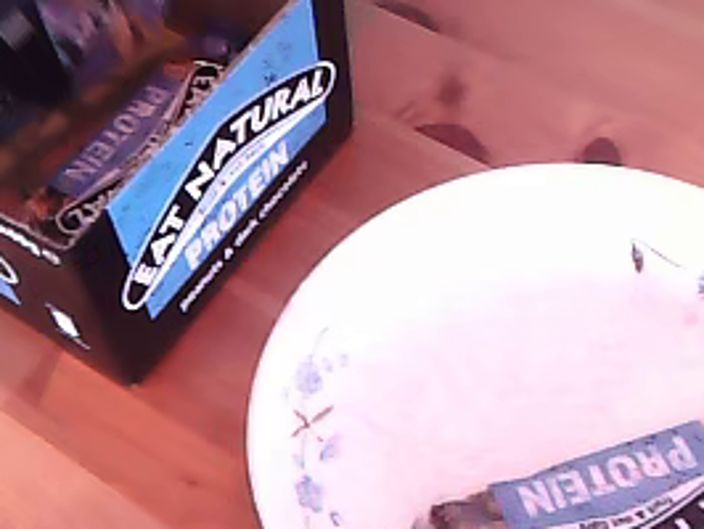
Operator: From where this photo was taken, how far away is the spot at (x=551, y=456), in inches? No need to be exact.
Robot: Approx. 15 in
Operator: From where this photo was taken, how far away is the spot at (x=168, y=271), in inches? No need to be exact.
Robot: Approx. 16 in
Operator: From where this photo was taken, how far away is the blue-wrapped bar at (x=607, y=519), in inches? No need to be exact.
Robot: Approx. 14 in
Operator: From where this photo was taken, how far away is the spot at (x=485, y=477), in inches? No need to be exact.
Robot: Approx. 15 in
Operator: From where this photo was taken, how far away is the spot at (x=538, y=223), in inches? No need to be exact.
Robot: Approx. 17 in
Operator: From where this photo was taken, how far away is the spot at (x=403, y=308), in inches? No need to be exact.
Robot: Approx. 16 in
